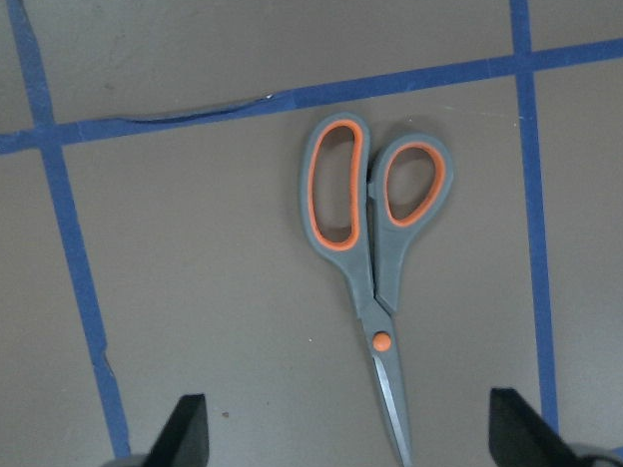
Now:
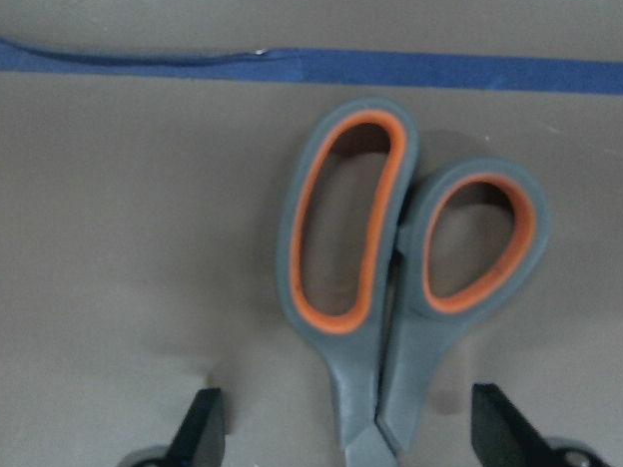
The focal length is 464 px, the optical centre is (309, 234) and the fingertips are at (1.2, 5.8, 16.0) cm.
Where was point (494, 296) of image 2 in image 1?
[429, 212]
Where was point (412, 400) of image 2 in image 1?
[393, 280]
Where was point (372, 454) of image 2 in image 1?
[377, 317]
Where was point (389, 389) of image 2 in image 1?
[379, 277]
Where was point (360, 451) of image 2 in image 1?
[369, 317]
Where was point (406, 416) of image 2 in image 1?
[392, 290]
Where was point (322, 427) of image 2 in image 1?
[345, 310]
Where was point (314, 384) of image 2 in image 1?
[335, 284]
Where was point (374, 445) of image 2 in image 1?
[377, 312]
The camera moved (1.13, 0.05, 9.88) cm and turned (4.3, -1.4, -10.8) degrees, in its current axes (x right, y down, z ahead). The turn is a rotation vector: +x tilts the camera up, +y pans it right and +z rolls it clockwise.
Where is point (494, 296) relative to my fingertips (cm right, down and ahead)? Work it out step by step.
Same point in image 1: (429, 212)
Lens distortion: small
Without the rotation = (429, 212) rotated by (-4.3, 1.4, 10.8) degrees = (440, 271)
Parallax in x = 440 - 494 = -54 px
Pixels from centre = 440 - 309 = 131 px
Depth = (focal length * move right - pixels from centre * move ahead) / parallax = (464 * 1.13 - 131 * 9.88) / (-54) = (524.32 - 1294.28) / (-54) = -769.96 / (-54) = 14.3 cm
Right of the camera = (x - centre x) * depth / focal length = (494 - 309) * 14.3 / 464 = 5.7 cm
Down from the camera = (y - centre y) * depth / focal length = (296 - 234) * 14.3 / 464 = 1.9 cm
Offset = (right, down, depth) - fingertips = (5.7, 1.9, 14.3) - (1.2, 5.8, 16.0) = (4.5, -3.9, -1.7) cm
Between the fingers? no
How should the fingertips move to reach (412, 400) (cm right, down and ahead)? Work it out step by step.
Same point in image 1: (393, 280)
Lens distortion: small
Without the rotation = (393, 280) rotated by (-4.3, 1.4, 10.8) degrees = (392, 332)
Parallax in y = 332 - 400 = -68 px
Pixels from centre = 332 - 234 = 98 px
Depth = (focal length * move down - pixels from centre * move ahead) / parallax = (464 * 0.05 - 98 * 9.88) / (-68) = (23.2 - 968.24) / (-68) = -945.04 / (-68) = 13.9 cm
Right of the camera = (x - centre x) * depth / focal length = (412 - 309) * 13.9 / 464 = 3.1 cm
Down from the camera = (y - centre y) * depth / focal length = (400 - 234) * 13.9 / 464 = 5.0 cm
Offset = (right, down, depth) - fingertips = (3.1, 5.0, 13.9) - (1.2, 5.8, 16.0) = (1.9, -0.8, -2.1) cm
Between the fingers? yes
